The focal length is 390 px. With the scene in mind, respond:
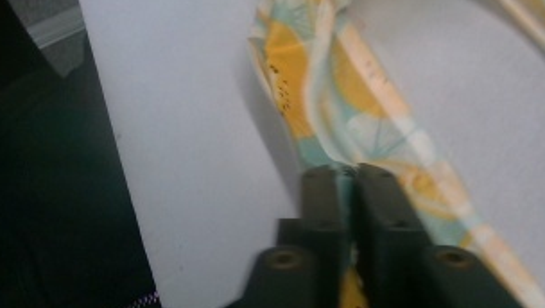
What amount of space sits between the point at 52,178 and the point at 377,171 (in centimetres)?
20.7

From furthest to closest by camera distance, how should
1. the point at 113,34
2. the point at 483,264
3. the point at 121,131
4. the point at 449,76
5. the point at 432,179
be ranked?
1. the point at 113,34
2. the point at 121,131
3. the point at 449,76
4. the point at 432,179
5. the point at 483,264

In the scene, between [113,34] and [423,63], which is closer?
[423,63]

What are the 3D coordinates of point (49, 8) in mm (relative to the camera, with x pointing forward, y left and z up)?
(1253, 663, 435)

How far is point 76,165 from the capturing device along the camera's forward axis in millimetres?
238

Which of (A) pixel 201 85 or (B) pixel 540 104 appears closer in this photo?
(B) pixel 540 104

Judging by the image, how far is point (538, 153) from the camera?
0.127 m

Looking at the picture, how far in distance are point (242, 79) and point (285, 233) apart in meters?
0.103

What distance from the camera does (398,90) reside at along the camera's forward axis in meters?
0.149

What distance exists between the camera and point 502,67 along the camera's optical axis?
0.144 meters

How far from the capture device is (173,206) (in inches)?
5.99

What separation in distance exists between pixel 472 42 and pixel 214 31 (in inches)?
4.43

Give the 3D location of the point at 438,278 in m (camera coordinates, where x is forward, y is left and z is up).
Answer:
(0.061, -0.027, -0.021)

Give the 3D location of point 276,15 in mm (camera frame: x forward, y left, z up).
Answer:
(148, -2, 51)

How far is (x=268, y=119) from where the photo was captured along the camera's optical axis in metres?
0.160

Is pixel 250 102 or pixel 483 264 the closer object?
pixel 483 264

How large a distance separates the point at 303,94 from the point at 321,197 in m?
0.056

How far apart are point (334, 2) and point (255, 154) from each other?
0.064 m

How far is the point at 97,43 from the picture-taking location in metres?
0.197

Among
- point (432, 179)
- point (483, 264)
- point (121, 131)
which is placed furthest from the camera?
point (121, 131)

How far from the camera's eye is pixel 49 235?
0.734 feet

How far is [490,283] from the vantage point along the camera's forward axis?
0.191 feet

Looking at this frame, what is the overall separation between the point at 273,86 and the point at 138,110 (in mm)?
66
